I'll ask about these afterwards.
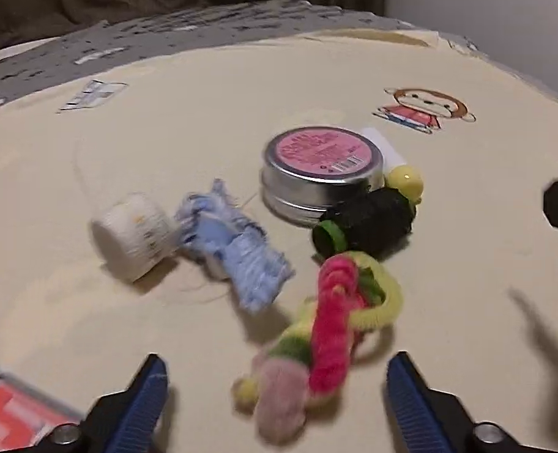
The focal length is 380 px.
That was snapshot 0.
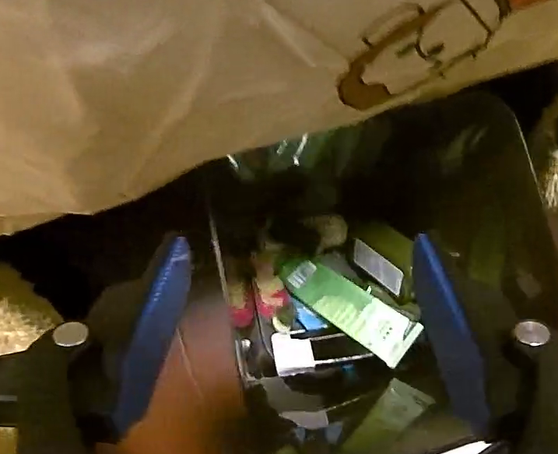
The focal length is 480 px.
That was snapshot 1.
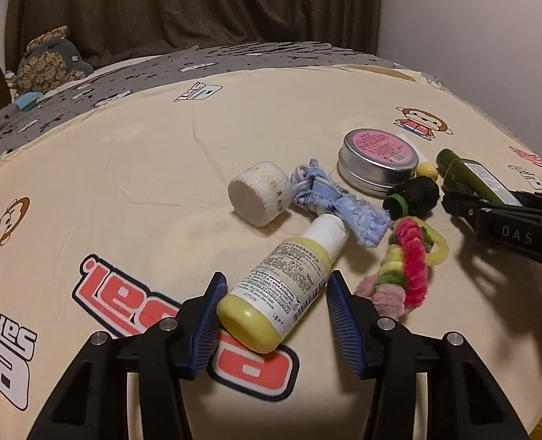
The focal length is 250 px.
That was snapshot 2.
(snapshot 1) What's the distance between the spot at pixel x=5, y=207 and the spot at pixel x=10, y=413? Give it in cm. Roughly 11.6 centimeters in a straight line.
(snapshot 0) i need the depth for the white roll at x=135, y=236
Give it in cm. The depth is 14.8 centimeters.
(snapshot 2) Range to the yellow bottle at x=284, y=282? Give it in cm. It's about 9.8 centimeters away.
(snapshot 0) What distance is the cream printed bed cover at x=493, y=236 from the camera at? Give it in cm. It's about 18.4 centimeters away.
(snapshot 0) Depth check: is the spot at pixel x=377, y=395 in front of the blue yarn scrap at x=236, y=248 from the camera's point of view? Yes.
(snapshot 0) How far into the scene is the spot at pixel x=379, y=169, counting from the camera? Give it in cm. Its depth is about 19.2 centimeters.
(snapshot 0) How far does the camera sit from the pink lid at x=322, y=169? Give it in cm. About 18.7 centimeters from the camera.
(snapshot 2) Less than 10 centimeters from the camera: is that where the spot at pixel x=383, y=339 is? Yes.
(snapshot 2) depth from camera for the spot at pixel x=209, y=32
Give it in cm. 102.9 centimeters or so.
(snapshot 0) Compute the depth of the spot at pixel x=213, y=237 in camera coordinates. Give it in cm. The spot at pixel x=213, y=237 sits about 15.6 centimeters away.
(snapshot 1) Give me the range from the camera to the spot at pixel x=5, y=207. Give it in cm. It's roughly 16.7 centimeters from the lens.
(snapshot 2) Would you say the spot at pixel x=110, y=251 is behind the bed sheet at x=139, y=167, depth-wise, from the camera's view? No.
